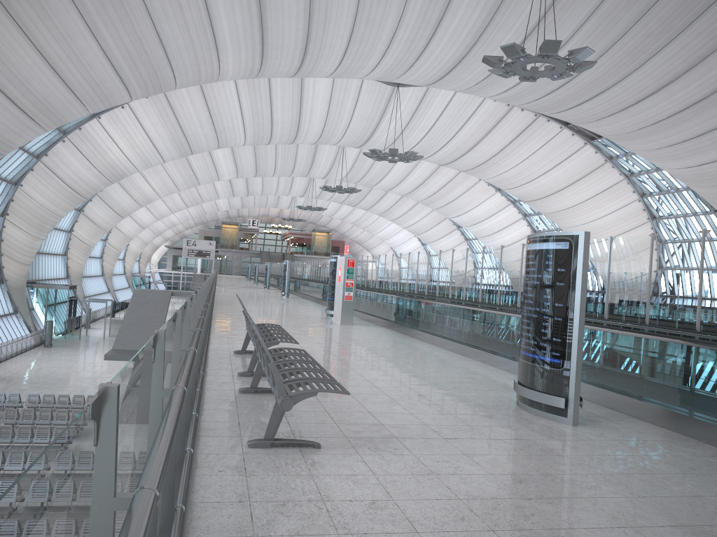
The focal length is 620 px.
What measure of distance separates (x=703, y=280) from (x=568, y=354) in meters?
3.12

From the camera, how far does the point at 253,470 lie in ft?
13.1

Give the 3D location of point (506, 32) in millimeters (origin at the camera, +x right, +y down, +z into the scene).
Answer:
(6574, -10491, 27566)

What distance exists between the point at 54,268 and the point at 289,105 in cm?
2850

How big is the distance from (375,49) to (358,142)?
20.6 m

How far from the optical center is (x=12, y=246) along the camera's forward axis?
41.8m

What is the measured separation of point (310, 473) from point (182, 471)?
2.87ft

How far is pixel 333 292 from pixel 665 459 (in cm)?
1357

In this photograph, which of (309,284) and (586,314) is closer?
(586,314)

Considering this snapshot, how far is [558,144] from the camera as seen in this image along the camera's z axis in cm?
4585

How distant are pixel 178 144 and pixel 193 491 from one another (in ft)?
142

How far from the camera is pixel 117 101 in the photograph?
2905 cm

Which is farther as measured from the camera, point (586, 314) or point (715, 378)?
point (586, 314)

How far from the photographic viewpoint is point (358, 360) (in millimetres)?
9622

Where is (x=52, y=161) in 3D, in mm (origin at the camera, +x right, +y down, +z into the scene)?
(-19640, -6862, 39902)

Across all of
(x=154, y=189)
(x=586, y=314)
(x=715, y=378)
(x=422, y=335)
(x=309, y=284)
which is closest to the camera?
(x=715, y=378)

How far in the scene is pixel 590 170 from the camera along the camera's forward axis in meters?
47.3

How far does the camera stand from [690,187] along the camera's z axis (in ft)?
129

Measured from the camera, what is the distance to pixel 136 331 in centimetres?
2511

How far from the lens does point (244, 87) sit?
132 feet

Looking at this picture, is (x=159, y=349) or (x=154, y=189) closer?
(x=159, y=349)

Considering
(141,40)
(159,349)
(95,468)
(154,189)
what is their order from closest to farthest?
(95,468), (159,349), (141,40), (154,189)

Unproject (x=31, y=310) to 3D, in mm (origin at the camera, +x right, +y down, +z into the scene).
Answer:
(-24352, 3099, 46194)
